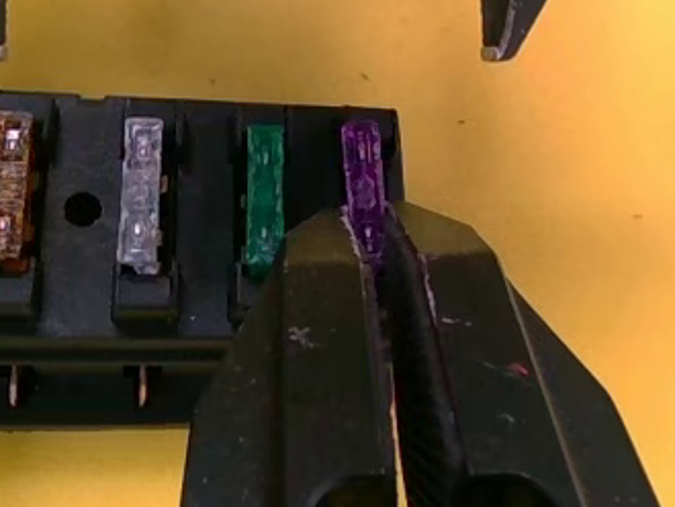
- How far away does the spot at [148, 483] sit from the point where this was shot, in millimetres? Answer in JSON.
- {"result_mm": 123}
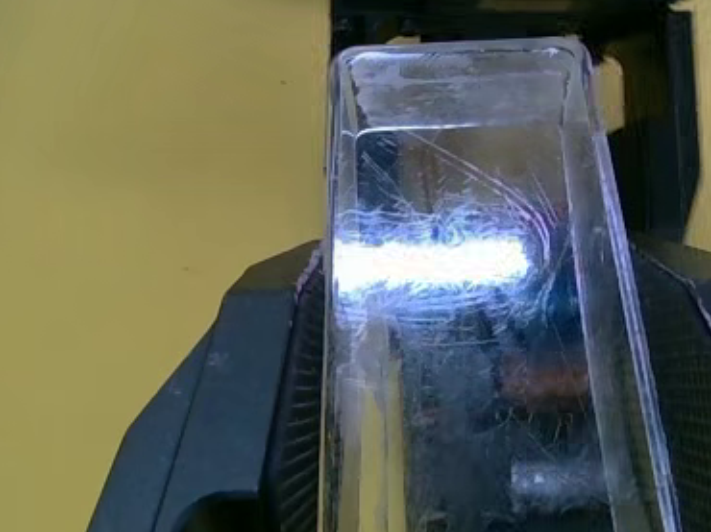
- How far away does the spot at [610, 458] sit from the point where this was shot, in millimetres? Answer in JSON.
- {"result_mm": 83}
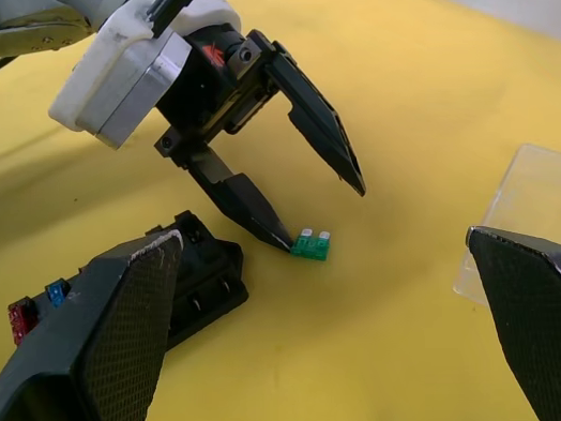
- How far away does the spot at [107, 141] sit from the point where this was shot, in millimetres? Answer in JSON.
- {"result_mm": 151}
